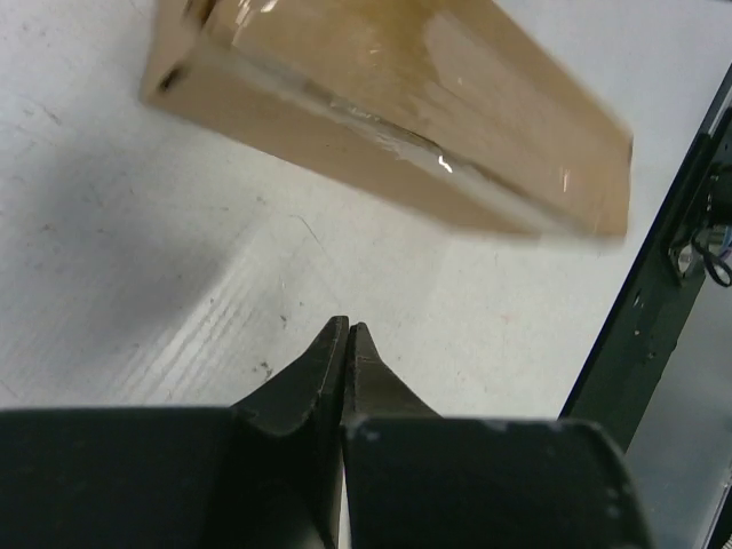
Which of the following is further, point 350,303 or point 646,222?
point 646,222

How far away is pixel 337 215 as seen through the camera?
0.223 metres

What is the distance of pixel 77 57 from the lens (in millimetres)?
154

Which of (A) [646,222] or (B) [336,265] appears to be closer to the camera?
(B) [336,265]

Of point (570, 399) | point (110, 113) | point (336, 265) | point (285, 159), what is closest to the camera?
point (110, 113)

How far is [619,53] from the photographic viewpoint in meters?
0.340

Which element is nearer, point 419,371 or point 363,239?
point 363,239

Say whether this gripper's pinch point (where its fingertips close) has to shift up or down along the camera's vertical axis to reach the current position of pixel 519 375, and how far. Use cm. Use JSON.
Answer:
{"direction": "down", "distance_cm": 5.4}

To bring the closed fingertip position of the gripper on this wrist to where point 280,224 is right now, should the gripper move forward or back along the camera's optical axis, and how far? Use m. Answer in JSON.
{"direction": "forward", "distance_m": 0.057}

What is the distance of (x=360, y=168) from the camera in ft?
0.636

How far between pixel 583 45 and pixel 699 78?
0.658 feet

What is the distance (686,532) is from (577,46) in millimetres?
676

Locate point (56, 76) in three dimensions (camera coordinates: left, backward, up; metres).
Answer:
(0.105, -0.152, 0.069)

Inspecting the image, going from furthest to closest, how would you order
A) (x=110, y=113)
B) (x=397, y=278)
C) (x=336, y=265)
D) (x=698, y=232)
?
(x=698, y=232), (x=397, y=278), (x=336, y=265), (x=110, y=113)

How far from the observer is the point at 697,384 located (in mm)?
553

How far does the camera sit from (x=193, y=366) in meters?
0.195

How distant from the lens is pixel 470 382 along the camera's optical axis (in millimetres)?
302

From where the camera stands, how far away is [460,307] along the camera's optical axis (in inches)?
11.20

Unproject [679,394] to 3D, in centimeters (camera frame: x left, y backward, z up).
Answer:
(-37.4, -52.5, -13.5)

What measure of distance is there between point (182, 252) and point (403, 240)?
4.60 inches

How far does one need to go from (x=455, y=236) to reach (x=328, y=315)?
9.6 cm

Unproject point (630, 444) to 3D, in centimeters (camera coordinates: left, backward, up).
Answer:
(-28.2, -46.9, -17.4)

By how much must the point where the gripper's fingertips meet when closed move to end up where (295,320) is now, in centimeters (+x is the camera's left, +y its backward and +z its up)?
(2.8, -7.0, -0.3)

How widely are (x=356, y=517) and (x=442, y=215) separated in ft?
0.751

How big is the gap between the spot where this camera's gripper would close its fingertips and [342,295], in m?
0.084

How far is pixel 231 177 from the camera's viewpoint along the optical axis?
19.1cm
